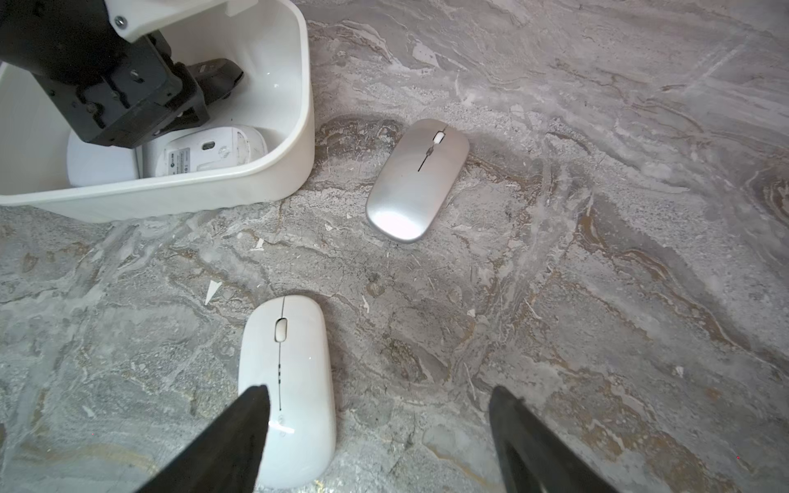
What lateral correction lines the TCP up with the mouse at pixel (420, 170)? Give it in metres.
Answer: right 0.032 meters
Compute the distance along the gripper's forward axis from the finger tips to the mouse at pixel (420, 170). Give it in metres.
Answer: 0.161 meters
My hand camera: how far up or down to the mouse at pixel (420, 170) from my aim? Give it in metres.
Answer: up 0.038 meters
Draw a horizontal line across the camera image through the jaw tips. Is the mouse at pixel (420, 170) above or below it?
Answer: above
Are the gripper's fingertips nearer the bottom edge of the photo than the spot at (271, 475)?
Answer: no
